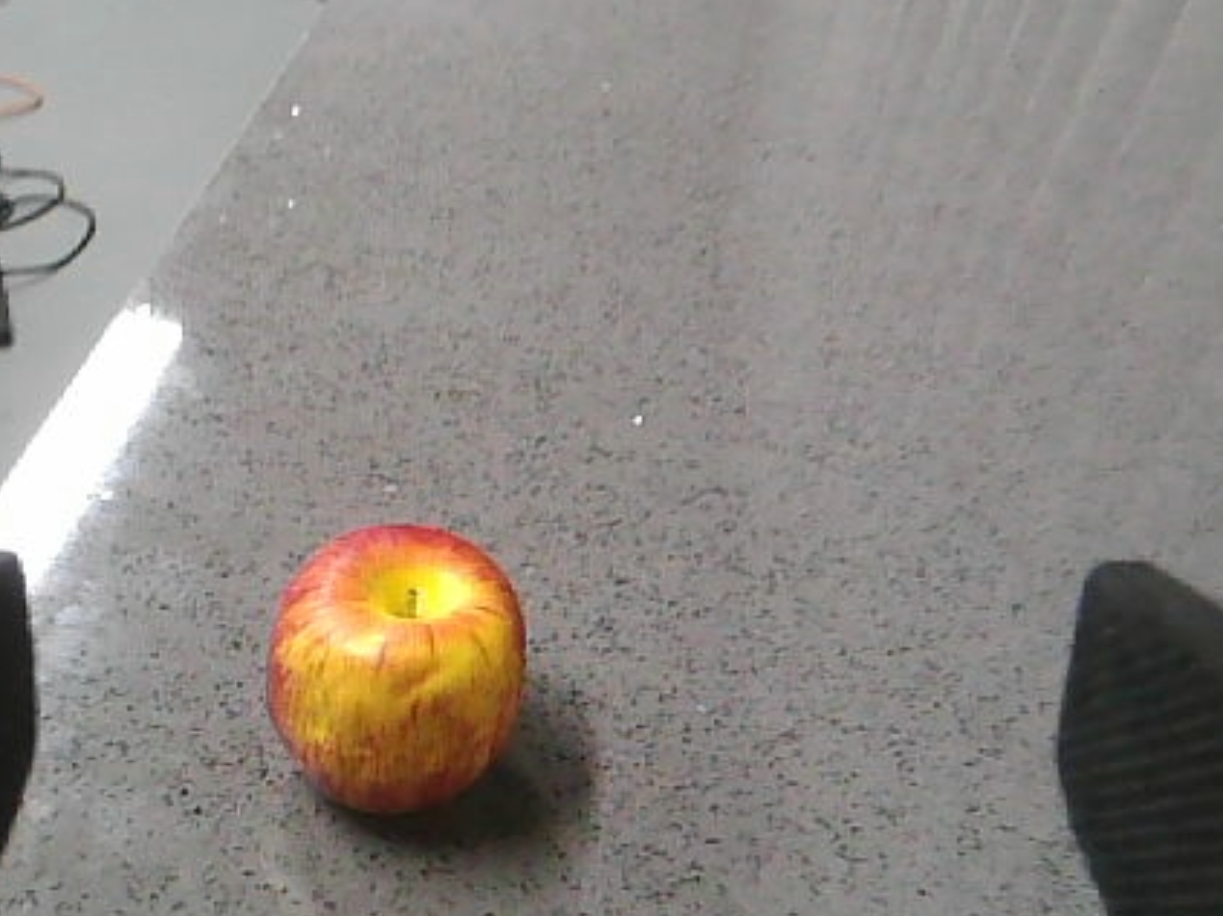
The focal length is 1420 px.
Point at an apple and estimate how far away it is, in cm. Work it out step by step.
Pixel: (397, 637)
Edges: (397, 527), (397, 813)
Span in the image = 813 - 527 = 286 px
Physical span ≈ 7.7 cm
Depth = focal length * physical span / span in the image = 1420 * 7.7 / 286 = 38.2 cm
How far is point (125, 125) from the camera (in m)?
2.465
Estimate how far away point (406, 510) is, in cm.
51.4
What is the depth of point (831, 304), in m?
0.677
